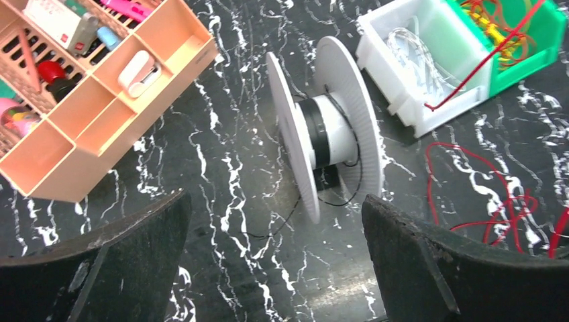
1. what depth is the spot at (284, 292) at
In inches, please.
15.5
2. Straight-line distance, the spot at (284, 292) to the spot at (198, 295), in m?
0.119
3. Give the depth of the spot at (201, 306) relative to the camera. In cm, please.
39.3
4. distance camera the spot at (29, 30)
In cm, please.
50.7
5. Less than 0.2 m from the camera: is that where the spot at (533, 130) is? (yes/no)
No.
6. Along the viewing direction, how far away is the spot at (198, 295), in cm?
39.6
